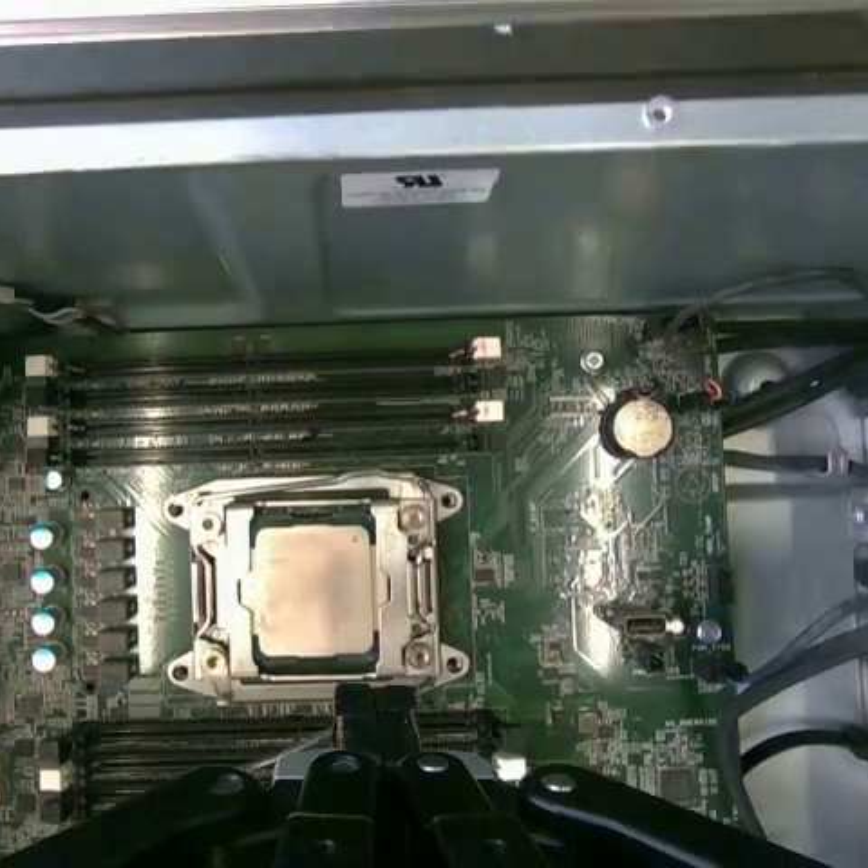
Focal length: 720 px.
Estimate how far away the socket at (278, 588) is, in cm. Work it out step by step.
Real span: about 8.2 cm
Edge pixels: (192, 592), (436, 582)
Span in the image = sqrt((436 - 192)^2 + (592 - 582)^2) = 244 px
Depth = focal length * real span / span in the image = 720 * 8.2 / 244 = 24.2 cm
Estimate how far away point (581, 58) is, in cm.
10.1
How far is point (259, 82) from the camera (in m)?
0.10
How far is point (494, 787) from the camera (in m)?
0.11
